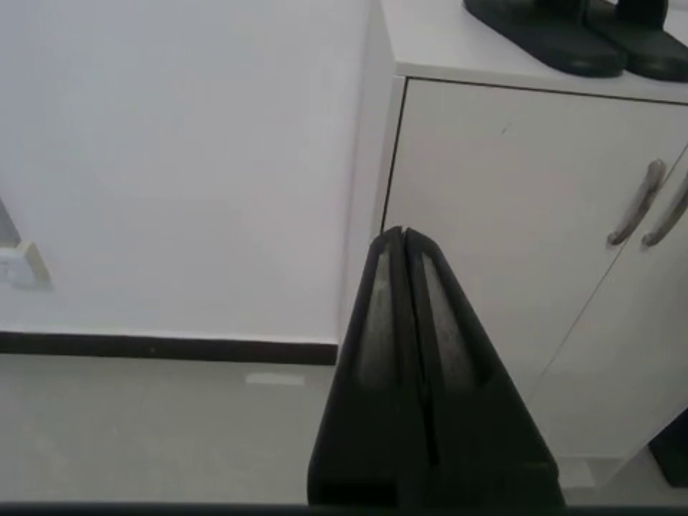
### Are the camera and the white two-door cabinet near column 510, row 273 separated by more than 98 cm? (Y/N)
N

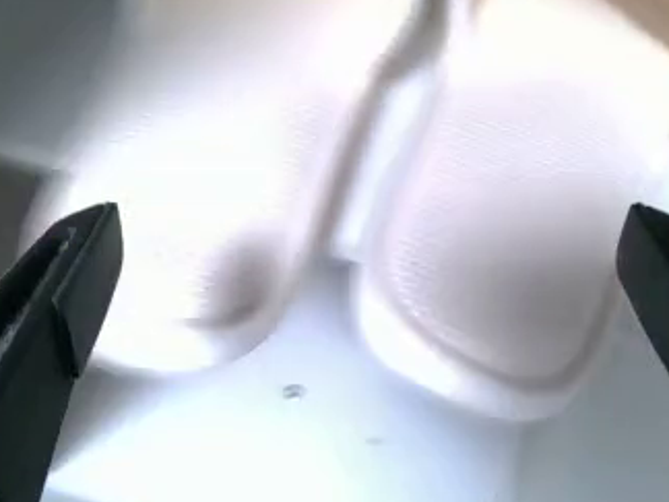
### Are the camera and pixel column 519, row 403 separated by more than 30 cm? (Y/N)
N

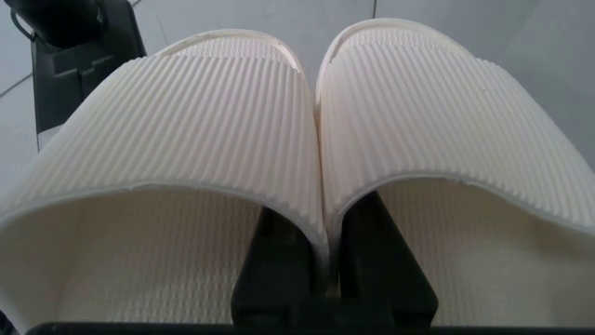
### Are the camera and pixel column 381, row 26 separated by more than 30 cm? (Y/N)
N

